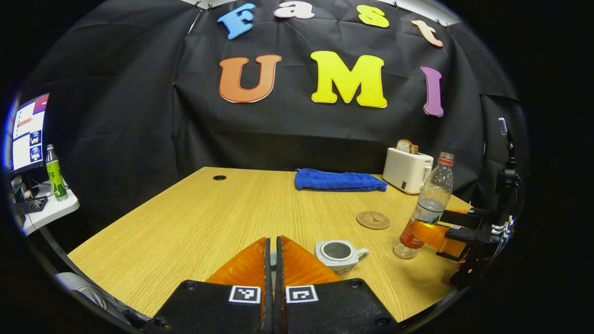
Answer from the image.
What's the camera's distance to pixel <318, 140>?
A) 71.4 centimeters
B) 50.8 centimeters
A
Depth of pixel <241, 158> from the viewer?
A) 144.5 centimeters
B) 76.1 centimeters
B
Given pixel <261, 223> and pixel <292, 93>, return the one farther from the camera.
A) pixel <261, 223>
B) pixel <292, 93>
B
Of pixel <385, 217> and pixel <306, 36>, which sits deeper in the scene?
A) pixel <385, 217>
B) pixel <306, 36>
B
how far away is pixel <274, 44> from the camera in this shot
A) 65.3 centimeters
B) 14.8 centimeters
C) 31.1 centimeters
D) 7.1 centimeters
A
